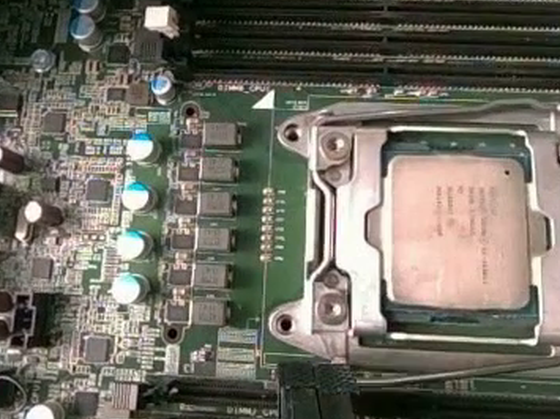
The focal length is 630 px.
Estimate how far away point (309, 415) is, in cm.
12.4
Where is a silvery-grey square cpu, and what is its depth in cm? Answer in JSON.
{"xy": [461, 227], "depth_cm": 17.2}
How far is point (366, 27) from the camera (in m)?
0.196
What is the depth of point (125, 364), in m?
0.177
